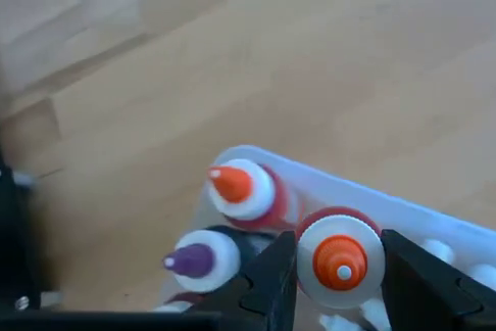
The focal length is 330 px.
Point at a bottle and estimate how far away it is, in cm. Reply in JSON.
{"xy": [254, 198], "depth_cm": 15.5}
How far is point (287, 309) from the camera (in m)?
0.080
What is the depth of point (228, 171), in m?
0.149
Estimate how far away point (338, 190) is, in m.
0.226
